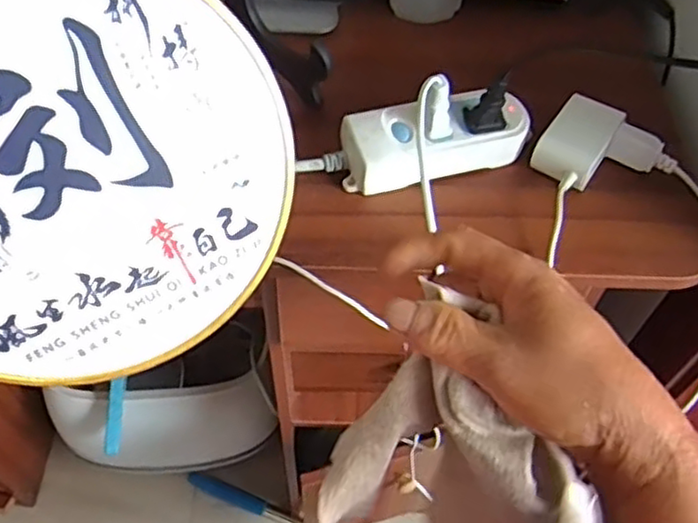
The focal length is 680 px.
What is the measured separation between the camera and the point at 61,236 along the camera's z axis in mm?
295

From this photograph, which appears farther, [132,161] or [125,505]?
[125,505]

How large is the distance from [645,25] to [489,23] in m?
0.132

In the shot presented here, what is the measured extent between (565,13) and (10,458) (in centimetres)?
86.5

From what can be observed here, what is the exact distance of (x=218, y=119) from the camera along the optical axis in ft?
0.982

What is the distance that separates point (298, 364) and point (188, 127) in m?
0.466

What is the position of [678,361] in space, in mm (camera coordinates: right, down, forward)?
(265, 81, 549)

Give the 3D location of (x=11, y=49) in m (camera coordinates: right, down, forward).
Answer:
(-0.129, -0.082, 0.261)

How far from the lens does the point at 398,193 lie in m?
0.460

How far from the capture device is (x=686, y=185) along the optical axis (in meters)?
0.473

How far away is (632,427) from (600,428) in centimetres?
1.2

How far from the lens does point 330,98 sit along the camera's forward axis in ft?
1.717

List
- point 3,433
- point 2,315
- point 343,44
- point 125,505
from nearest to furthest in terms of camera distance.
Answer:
point 2,315
point 343,44
point 3,433
point 125,505

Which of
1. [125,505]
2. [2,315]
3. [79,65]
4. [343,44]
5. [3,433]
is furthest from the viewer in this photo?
[125,505]

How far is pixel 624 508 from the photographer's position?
0.910 ft

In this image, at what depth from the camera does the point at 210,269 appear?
0.327m

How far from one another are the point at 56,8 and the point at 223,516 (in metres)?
0.884

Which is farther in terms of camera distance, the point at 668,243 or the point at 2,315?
the point at 668,243

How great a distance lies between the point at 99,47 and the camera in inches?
10.70

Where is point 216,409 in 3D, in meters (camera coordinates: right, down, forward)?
(-0.179, 0.199, 0.918)

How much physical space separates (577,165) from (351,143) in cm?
15.3

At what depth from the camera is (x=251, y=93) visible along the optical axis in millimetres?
300

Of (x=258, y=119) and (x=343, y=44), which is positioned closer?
(x=258, y=119)
